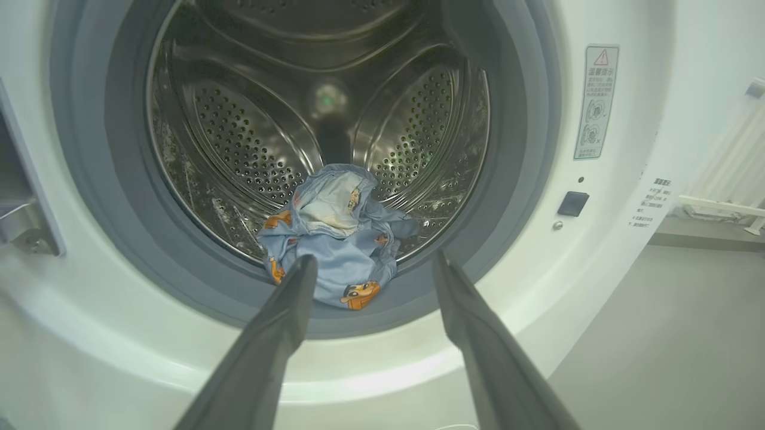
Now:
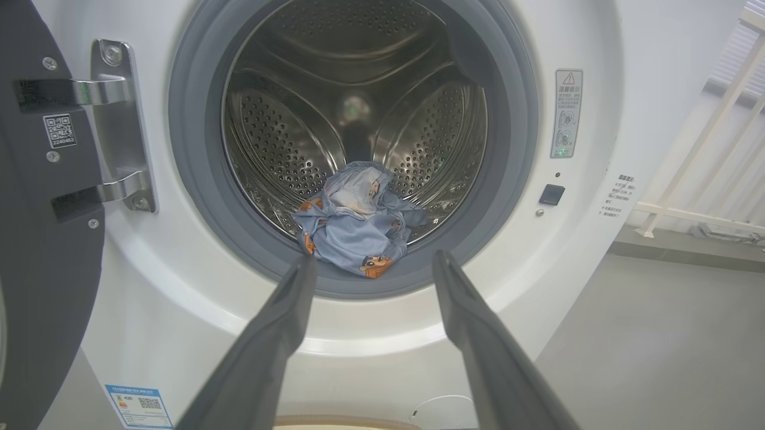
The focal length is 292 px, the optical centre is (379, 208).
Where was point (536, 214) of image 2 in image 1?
[554, 227]
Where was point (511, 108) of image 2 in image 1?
[529, 98]
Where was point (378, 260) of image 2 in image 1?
[362, 289]
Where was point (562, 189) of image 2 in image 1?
[585, 196]
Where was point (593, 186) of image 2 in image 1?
[623, 192]
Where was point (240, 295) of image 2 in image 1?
[192, 345]
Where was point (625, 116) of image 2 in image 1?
[669, 107]
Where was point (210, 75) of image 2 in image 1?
[103, 63]
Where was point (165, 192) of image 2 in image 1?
[69, 227]
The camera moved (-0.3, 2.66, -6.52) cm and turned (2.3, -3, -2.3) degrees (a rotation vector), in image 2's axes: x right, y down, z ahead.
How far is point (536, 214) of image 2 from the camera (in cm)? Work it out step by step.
In image 1: (554, 227)
Lens distortion: small
Corrected for the turn = (554, 227) rotated by (-2.3, 3, 2.3) degrees = (575, 247)
Shift in x = 575 - 536 = 39 px
Pixels from centre = 575 - 379 = 196 px
Depth = (focal length * move right - pixels from centre * move ahead) / shift = (292 * (-0.3) - 196 * (-6.52)) / 39 = (-87.6 - (-1277.92)) / 39 = 1190.32 / 39 = 30.5 cm
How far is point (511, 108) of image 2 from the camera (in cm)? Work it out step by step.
In image 1: (529, 98)
Lens distortion: small
Corrected for the turn = (529, 98) rotated by (-2.3, 3, 2.3) degrees = (551, 115)
Shift in x = 551 - 511 = 40 px
Pixels from centre = 551 - 379 = 172 px
Depth = (focal length * move right - pixels from centre * move ahead) / shift = (292 * (-0.3) - 172 * (-6.52)) / 40 = (-87.6 - (-1121.44)) / 40 = 1033.84 / 40 = 25.8 cm
